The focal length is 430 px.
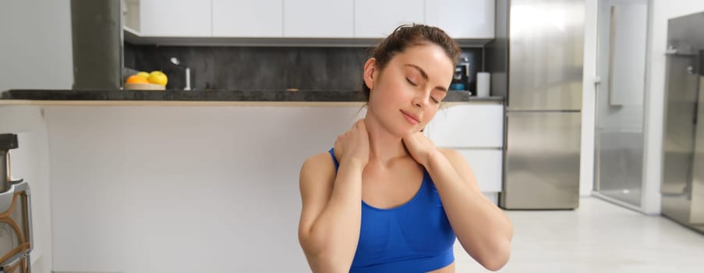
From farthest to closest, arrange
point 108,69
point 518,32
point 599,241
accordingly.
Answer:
point 518,32 > point 599,241 > point 108,69

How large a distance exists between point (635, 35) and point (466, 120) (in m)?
1.71

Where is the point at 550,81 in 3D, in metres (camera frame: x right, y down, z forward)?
(1.62, -0.45, 3.51)

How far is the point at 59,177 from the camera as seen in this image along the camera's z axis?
1435 millimetres

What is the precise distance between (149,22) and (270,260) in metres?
2.82

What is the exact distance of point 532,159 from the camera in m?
3.54

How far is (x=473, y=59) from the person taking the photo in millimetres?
4055

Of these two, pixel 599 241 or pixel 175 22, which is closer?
pixel 599 241

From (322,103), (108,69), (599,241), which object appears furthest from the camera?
(599,241)

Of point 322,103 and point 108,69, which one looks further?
point 108,69

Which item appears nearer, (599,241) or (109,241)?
(109,241)

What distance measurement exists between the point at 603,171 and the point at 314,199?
4075 millimetres

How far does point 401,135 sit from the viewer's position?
91cm

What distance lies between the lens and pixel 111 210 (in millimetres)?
1453

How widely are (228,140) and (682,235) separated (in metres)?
3.03

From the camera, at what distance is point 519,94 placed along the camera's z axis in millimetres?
3494

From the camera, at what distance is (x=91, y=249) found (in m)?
1.46

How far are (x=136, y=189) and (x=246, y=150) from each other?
0.40m

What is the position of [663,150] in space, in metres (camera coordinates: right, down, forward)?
(2.38, 0.11, 3.28)

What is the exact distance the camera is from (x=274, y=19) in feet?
11.8

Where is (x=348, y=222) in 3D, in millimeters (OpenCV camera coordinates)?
(-7, 163, 812)

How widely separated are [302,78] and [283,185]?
267cm

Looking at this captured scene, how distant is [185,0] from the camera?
11.6 feet
